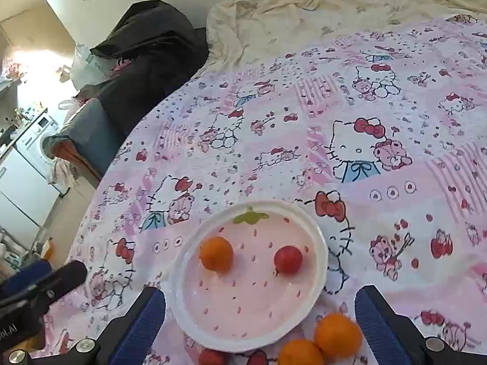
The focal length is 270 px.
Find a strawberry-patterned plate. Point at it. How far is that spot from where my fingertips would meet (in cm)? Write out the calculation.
Where the fingertips would meet: at (262, 291), depth ≈ 12.9 cm
Strawberry-patterned plate: at (226, 320), depth ≈ 29.8 cm
Forward = object depth − fingertip depth = 29.8 − 12.9 = 16.9 cm
Right of the fingertips ≈ -4.0 cm
Down from the fingertips ≈ 8.3 cm
Distance = √(forward² + right² + down²) = √(16.9² + (-4.0)² + 8.3²) = 19.2 cm
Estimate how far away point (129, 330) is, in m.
0.081
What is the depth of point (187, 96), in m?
0.677
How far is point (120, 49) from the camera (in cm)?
94.1
